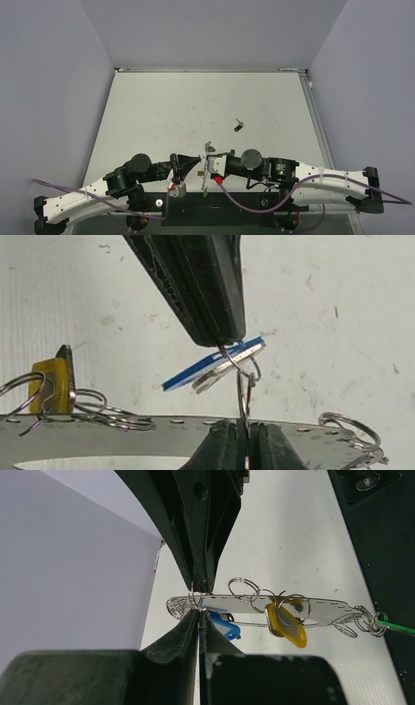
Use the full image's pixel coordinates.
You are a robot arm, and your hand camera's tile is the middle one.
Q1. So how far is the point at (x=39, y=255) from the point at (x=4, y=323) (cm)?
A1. About 5.9 centimeters.

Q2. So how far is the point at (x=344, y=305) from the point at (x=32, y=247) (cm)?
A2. About 30.3 centimeters.

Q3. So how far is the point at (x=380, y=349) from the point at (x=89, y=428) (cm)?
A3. About 42.8 centimeters.

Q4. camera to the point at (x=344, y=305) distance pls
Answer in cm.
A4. It's 52.4 centimeters away.

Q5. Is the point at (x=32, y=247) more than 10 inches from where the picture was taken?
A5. Yes.

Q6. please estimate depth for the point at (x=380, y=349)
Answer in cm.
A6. Close to 52.9 centimeters.

